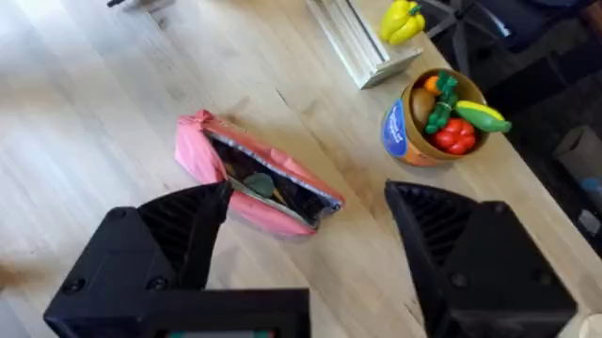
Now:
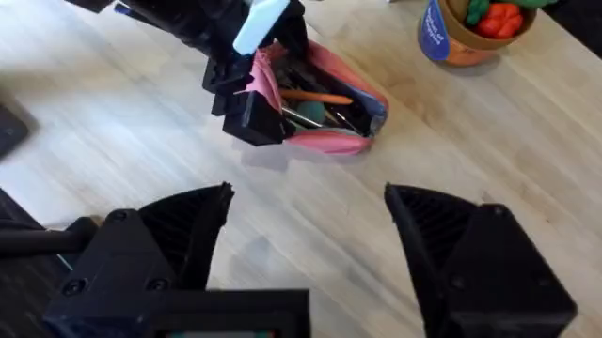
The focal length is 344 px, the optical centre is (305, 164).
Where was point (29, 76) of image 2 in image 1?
out of view
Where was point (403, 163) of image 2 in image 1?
[342, 253]
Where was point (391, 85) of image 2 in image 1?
[346, 170]
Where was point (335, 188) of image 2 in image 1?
[268, 268]
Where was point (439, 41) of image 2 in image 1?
[398, 140]
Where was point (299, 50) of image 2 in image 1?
moved
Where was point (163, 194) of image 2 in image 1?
[77, 245]
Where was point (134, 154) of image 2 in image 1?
[58, 194]
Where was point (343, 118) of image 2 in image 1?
[290, 199]
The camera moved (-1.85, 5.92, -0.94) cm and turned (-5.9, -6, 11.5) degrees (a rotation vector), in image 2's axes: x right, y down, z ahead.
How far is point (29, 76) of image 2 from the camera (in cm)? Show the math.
In image 1: out of view, so can't triangulate
Depth by eye ≈ 45.7 cm
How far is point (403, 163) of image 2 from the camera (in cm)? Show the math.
In image 1: (342, 253)
Lens distortion: small
Corrected for the turn = (342, 253) rotated by (5.9, 6, -11.5) degrees = (391, 205)
Parallax in y = 205 − 163 = 42 px
Pixels from centre = 205 − 164 = 41 px
Depth = (focal length × move down − pixels from centre × move ahead) / parallax = (344 × 5.92 − 41 × (-0.94)) / 42 = (2036.48 − (-38.54)) / 42 = 2075.02 / 42 = 49.4 cm
